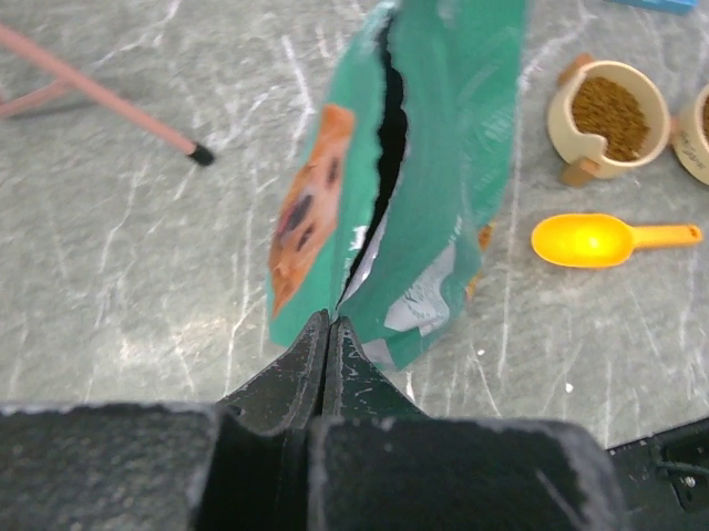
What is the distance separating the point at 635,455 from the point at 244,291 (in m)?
0.456

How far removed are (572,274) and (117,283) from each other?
1.607 ft

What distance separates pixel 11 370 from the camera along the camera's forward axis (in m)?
0.447

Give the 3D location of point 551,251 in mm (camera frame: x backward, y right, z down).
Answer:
(-492, 203, -14)

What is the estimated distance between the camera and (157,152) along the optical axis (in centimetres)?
50.5

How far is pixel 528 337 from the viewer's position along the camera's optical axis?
1.718 feet

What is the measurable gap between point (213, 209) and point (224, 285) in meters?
0.082

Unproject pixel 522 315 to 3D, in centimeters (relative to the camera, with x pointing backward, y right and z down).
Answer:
(-52.7, 18.5, 5.6)

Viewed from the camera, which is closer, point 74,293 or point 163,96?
point 74,293

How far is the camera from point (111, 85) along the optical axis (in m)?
0.511

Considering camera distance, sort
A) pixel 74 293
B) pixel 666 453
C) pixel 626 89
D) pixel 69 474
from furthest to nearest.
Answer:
pixel 626 89, pixel 666 453, pixel 74 293, pixel 69 474

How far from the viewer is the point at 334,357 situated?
0.106 meters

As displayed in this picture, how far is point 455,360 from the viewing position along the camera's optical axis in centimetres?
50.8

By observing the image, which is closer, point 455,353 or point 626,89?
point 455,353

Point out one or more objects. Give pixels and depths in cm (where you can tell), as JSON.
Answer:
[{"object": "scoop", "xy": [594, 240], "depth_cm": 50.6}, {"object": "limp bag", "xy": [439, 166]}, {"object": "tabletop", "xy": [106, 277], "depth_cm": 47.4}]

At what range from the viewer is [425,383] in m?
0.499

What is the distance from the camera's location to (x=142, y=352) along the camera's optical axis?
18.35 inches

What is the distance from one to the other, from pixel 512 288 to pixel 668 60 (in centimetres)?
38.6
